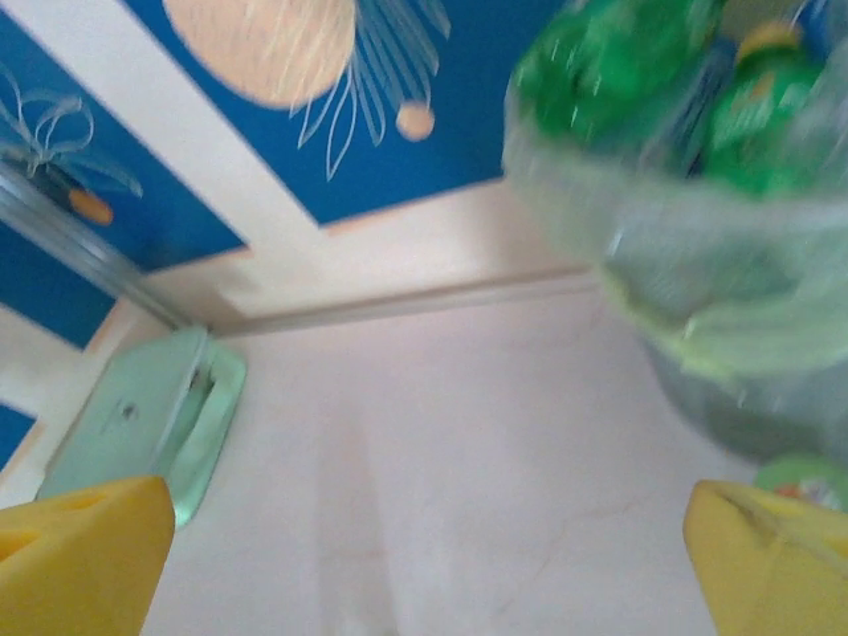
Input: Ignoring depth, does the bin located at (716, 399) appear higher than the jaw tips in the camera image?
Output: yes
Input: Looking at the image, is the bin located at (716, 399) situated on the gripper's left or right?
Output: right
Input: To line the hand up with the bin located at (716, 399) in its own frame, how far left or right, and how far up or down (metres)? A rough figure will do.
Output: right 0.17 metres, down 0.11 metres
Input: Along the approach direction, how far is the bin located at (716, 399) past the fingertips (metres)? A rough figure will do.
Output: around 0.18 metres
